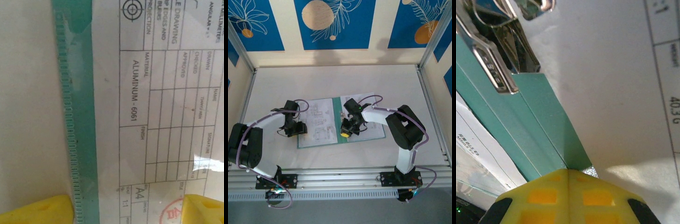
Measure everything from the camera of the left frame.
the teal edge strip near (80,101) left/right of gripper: left
